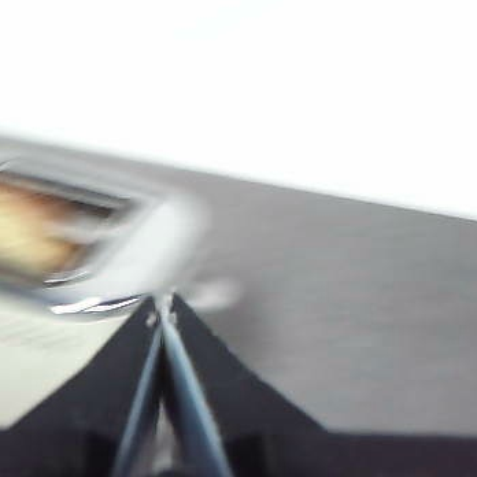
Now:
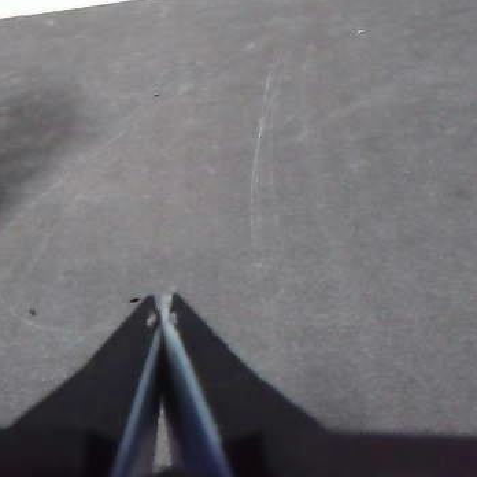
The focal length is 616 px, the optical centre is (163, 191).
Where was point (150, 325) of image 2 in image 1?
on the gripper
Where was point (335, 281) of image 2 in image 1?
out of view
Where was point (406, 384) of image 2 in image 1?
out of view
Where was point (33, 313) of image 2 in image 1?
out of view
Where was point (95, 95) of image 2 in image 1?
[289, 308]
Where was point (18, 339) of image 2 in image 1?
out of view
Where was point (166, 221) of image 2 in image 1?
out of view
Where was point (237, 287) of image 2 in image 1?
out of view
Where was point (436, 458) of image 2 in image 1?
on the gripper
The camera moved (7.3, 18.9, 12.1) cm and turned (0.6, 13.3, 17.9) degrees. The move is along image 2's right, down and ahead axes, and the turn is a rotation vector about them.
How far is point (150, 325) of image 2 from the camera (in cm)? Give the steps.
Same point in image 1: it moves with the camera, so can't triangulate
Depth by eye ≈ 11.1 cm
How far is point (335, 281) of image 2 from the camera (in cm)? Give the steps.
Same point in image 1: out of view, so can't triangulate
Depth by eye ≈ 30.2 cm
